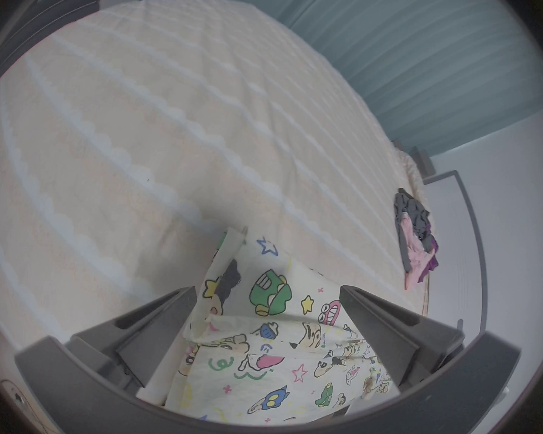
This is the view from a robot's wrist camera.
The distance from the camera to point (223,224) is 5.7 inches.
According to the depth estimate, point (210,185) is 5.7 inches from the camera.
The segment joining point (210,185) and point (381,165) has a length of 26.3 inches.
